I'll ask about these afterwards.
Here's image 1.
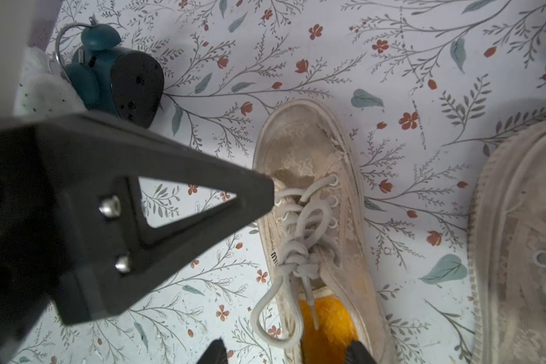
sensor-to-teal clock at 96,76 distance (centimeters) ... 26.9
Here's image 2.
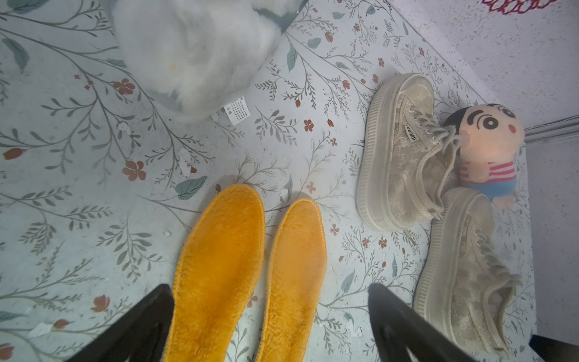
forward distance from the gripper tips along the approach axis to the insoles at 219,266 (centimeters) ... 7.1
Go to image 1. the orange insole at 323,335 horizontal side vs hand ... right
